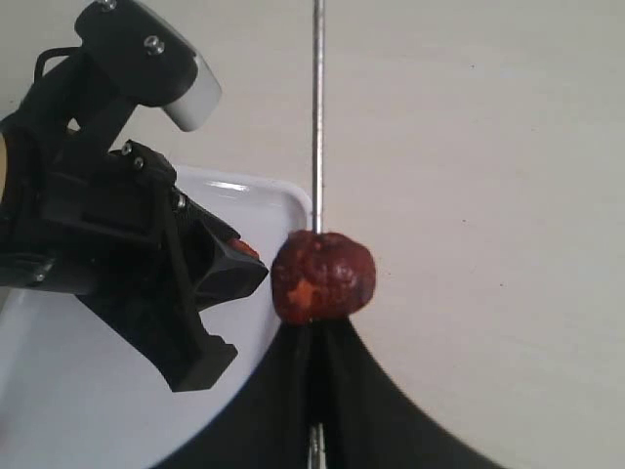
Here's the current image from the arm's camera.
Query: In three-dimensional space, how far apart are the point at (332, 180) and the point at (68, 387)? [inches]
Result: 8.0 in
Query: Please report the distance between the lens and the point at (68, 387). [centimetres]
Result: 29.3 cm.
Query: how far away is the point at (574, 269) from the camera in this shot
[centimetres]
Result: Depth: 25.3 cm.
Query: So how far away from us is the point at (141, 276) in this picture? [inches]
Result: The point at (141, 276) sits about 7.0 in away.
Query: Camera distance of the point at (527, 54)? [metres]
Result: It's about 0.301 m away.
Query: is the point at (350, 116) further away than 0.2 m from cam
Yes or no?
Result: Yes
